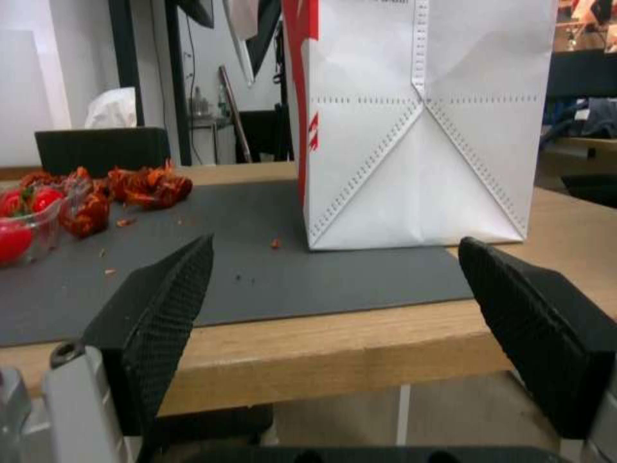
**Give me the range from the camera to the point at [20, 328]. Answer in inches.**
8.0 inches

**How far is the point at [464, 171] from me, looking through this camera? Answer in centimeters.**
26.6 centimeters

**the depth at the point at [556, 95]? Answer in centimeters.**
113.8 centimeters

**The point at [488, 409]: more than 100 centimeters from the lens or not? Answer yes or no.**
Yes

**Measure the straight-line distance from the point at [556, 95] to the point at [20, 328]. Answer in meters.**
1.513 meters

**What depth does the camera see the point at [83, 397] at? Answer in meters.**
0.063 meters

